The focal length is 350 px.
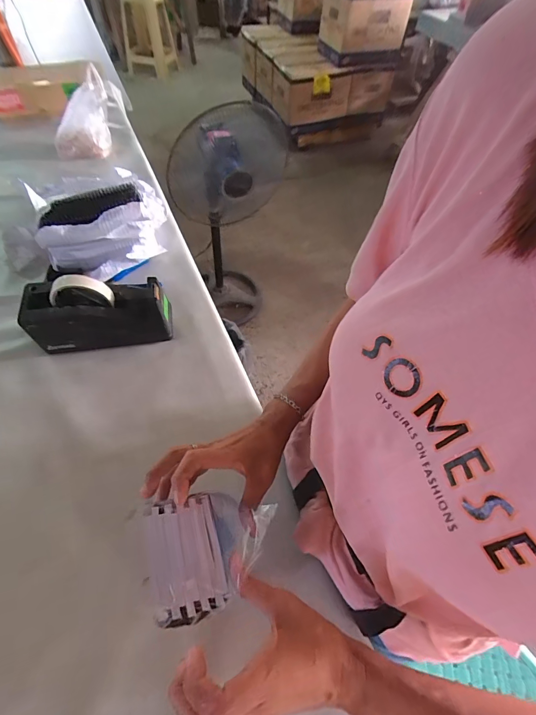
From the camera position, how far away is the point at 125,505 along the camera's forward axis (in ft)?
1.469

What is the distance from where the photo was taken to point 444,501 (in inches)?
8.03

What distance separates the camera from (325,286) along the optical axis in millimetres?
1705

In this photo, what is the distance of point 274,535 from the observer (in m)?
0.439

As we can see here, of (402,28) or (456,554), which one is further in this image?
(402,28)

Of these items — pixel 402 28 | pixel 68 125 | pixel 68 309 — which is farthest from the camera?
pixel 402 28

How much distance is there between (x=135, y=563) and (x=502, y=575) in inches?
14.92

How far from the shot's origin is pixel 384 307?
243 millimetres

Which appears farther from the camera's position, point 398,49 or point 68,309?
point 398,49

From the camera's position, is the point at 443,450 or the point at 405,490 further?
the point at 405,490

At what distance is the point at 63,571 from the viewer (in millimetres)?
399

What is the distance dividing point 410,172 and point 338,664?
1.214 ft

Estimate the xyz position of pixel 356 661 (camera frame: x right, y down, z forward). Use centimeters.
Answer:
(6.8, 23.3, 27.0)

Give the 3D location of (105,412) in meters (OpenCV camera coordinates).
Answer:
(-0.231, 0.078, 0.500)

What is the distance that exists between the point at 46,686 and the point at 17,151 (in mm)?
1123

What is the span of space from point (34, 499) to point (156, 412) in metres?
0.175

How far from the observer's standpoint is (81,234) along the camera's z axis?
0.583m

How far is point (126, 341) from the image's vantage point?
56.2 centimetres

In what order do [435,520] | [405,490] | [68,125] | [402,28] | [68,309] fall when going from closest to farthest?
[435,520]
[405,490]
[68,309]
[68,125]
[402,28]

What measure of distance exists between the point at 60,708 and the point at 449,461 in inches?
16.89

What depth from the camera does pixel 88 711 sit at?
33.4 centimetres

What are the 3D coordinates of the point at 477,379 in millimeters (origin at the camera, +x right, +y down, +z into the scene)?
(115, 12, 194)

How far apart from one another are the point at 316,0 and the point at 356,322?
7.832 feet
